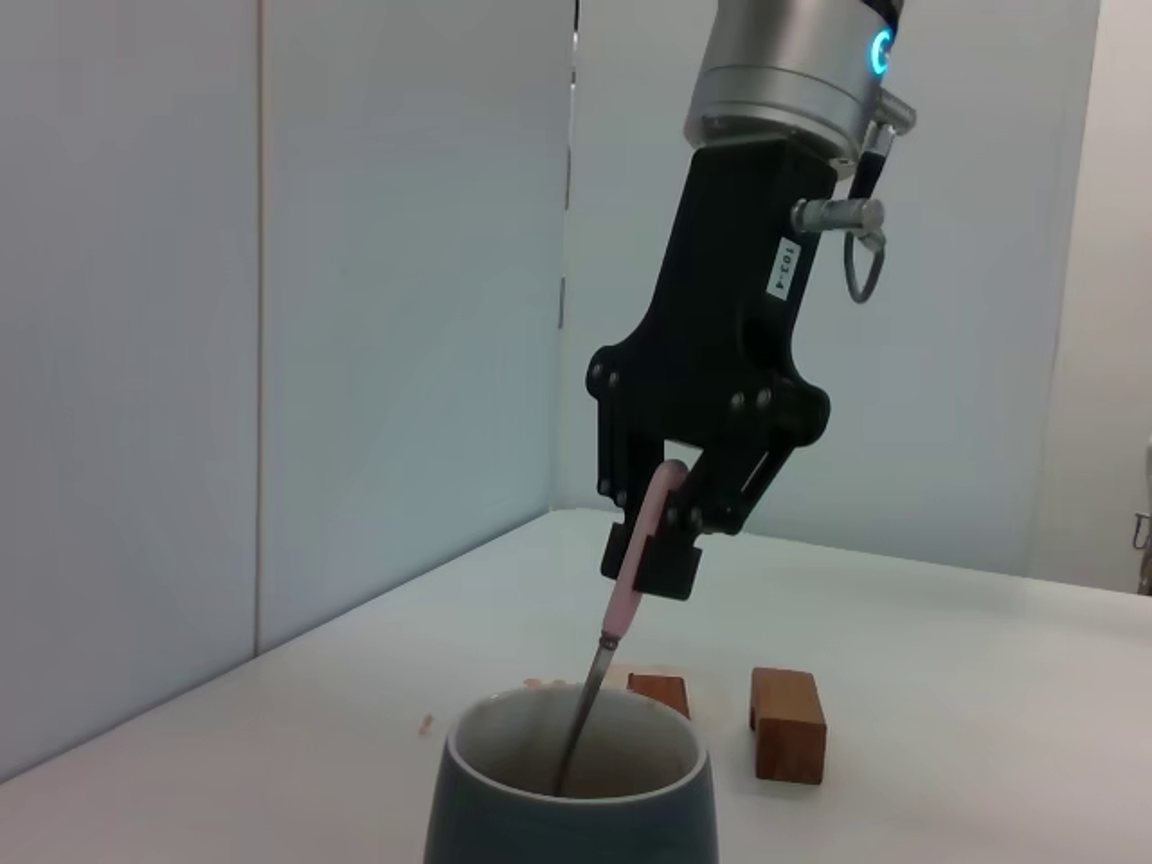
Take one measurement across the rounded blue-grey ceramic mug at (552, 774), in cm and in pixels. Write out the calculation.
Real size ≈ 7.9 cm
Edges: (438, 774), (711, 774)
Size in pixels = 711 - 438 = 273 px
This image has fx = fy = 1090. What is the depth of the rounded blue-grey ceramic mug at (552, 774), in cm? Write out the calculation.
Distance = focal length * real size / size in pixels = 1090 * 7.9 / 273 = 31.5 cm
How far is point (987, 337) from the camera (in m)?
0.880
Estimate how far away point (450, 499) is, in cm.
82.3
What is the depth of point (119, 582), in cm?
52.0
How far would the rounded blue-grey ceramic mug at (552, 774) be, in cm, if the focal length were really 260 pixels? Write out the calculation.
Distance = focal length * real size / size in pixels = 260 * 7.9 / 273 = 7.5 cm
